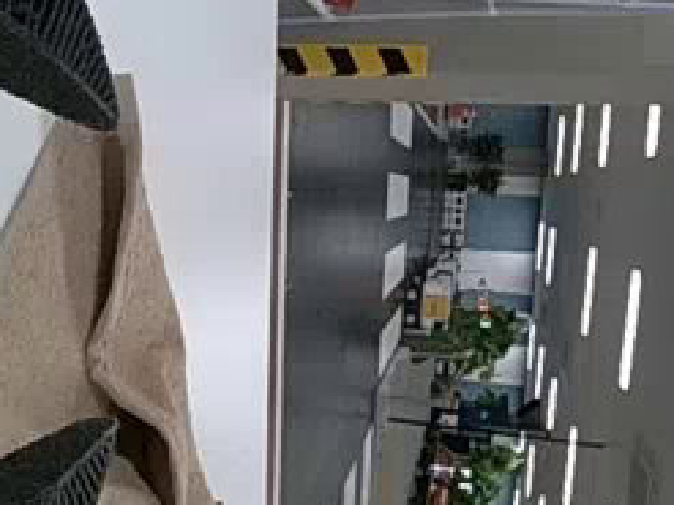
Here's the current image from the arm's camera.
How far is the surface at x=326, y=348 located from the surface at x=609, y=233? Measure in metres. Answer: 4.96
How far is the surface at x=279, y=208 located from the surface at x=241, y=484? Measure in metres. Answer: 2.62
How far is the surface at x=500, y=266 located from the surface at x=637, y=230? Measure in metres. Answer: 4.67
What distance separates the surface at x=667, y=408 from the camera? Measure in metres. Answer: 4.93
I need the depth offset of the surface at x=637, y=230 relative to the surface at x=279, y=208, please. Measure in metres. Answer: 3.26
Identify the one closer to the camera: the surface at x=500, y=266 or the surface at x=326, y=348. Answer: surface at x=326, y=348
Tell me the distance from the viewpoint to the surface at x=241, y=484. Measure in metres. Answer: 0.57
